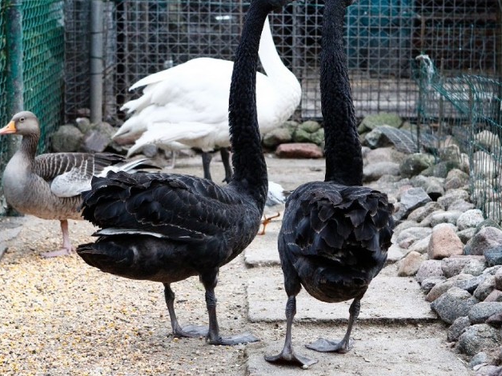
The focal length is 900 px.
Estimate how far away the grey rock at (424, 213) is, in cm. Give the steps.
Endpoints: (409, 220), (438, 203)
Physical size ≈ 26.9 cm
Size in pixels = √((438 − 409)² + (220 − 203)²) = 34 px
Distance = focal length × physical size / size in pixels = 900 × 26.9 / 34 = 712.1 cm
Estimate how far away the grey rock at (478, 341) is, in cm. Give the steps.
Endpoints: (456, 347), (497, 331)
Physical size ≈ 21.8 cm
Size in pixels = √((497 − 456)² + (347 − 331)²) = 44 px
Distance = focal length × physical size / size in pixels = 900 × 21.8 / 44 = 445.9 cm
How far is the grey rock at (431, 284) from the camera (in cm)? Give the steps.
Endpoints: (423, 292), (444, 277)
Physical size ≈ 15.8 cm
Size in pixels = √((444 − 423)² + (292 − 277)²) = 26 px
Distance = focal length × physical size / size in pixels = 900 × 15.8 / 26 = 546.9 cm
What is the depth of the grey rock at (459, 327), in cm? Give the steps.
Endpoints: (467, 316), (447, 340)
Physical size ≈ 16.3 cm
Size in pixels = √((467 − 447)² + (340 − 316)²) = 31 px
Distance = focal length × physical size / size in pixels = 900 × 16.3 / 31 = 473.2 cm
